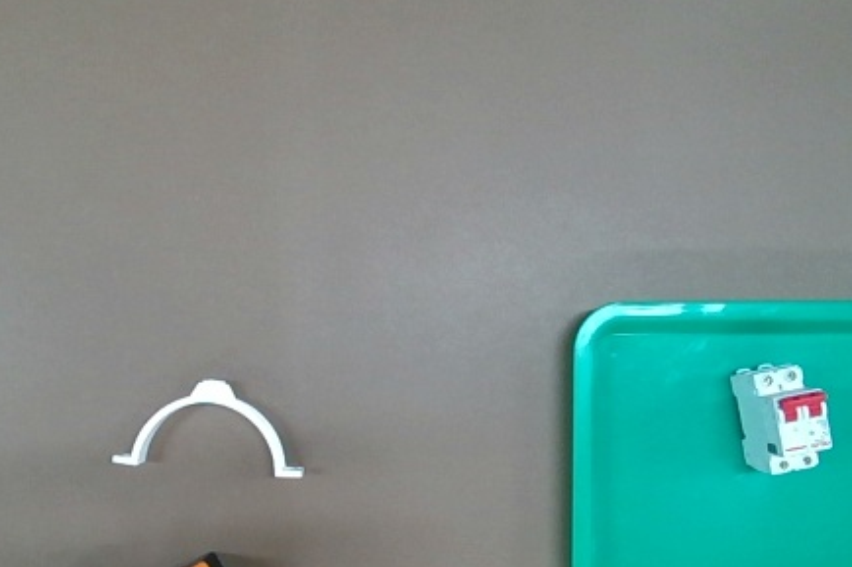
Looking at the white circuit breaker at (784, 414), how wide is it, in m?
about 0.060 meters

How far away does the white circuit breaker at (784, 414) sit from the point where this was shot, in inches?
about 21.3 inches

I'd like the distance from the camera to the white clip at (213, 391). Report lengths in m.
about 0.604 meters

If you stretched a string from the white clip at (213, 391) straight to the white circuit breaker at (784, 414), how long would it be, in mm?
about 426 millimeters

